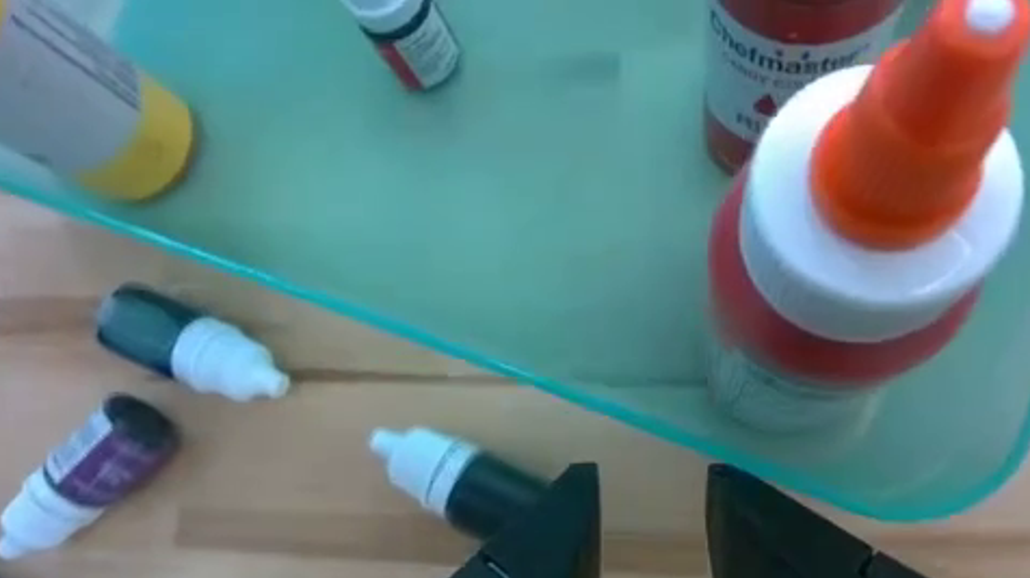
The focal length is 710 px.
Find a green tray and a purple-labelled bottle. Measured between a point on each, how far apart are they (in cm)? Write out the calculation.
Green tray: at (477, 213), depth ≈ 18.1 cm
Purple-labelled bottle: at (120, 449), depth ≈ 16.6 cm
Offset in the image plane ≈ 10.1 cm
Depth offset = 18.1 - 16.6 = 1.5 cm
Straight-line distance = √(offset in the image plane² + depth offset²) = √(10.1² + 1.5²) = 10.2 cm
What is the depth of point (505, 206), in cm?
18.0
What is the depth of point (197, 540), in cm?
17.7
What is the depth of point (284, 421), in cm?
17.9
